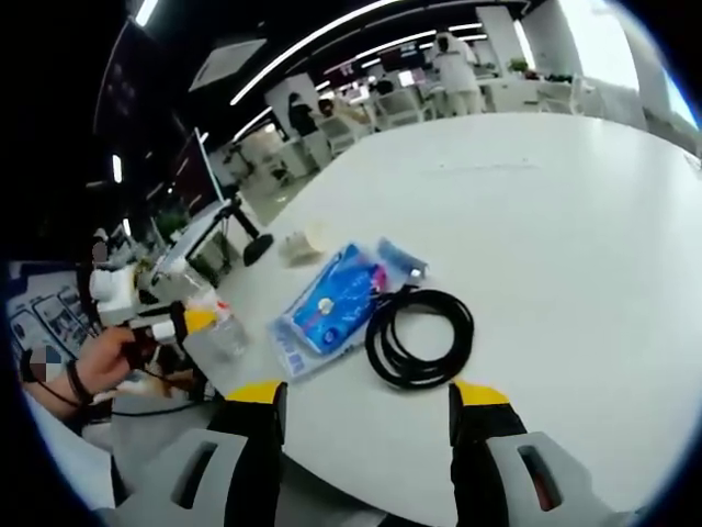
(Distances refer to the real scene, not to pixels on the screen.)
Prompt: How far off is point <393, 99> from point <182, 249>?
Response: 275.8 centimetres

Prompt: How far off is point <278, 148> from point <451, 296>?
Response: 436.5 centimetres

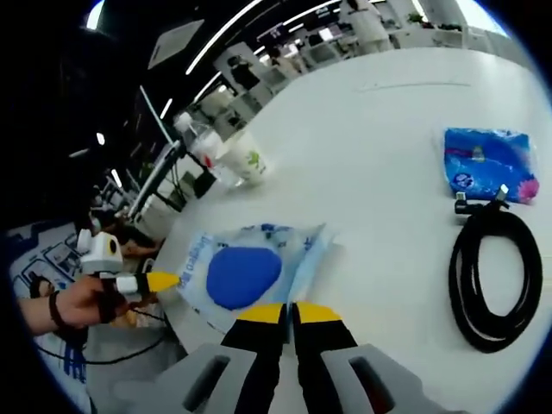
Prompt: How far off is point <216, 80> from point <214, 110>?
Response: 85.7 centimetres

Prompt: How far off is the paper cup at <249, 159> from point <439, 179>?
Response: 25.1 centimetres

